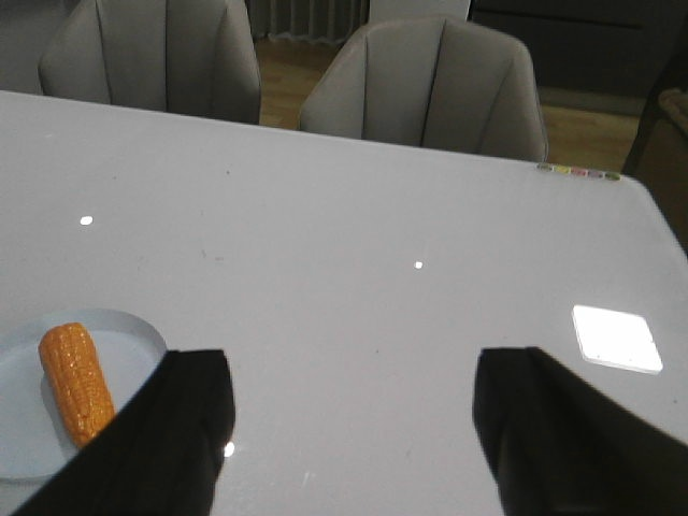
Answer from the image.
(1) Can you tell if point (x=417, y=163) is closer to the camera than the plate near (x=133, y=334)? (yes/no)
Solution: No.
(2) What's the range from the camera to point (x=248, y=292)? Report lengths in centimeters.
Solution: Its depth is about 60.9cm.
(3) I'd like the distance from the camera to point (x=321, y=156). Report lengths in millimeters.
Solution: The camera is 897mm from point (x=321, y=156).
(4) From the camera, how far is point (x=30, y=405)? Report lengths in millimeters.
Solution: Estimated at 469mm.
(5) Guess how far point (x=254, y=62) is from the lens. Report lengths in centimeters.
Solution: It's roughly 115.7cm from the lens.
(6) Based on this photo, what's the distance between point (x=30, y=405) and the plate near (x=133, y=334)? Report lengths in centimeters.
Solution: I'd say 10.9cm.
